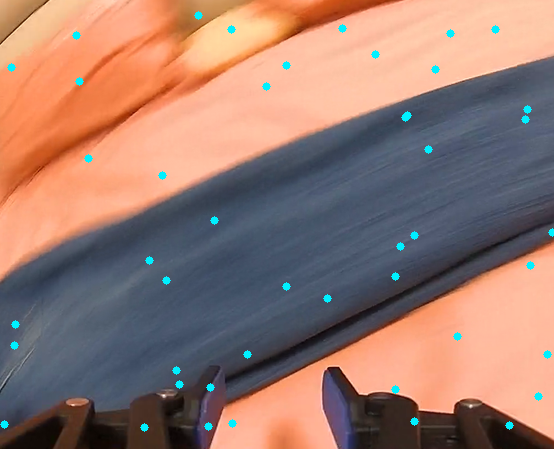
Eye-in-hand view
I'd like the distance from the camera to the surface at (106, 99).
76.5 cm.
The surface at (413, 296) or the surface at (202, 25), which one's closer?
The surface at (413, 296).
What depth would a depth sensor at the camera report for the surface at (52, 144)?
81.9 cm.
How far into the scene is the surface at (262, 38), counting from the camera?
71.2 cm.
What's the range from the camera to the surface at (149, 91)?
75.0 cm.
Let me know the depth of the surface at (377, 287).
21.2 cm.
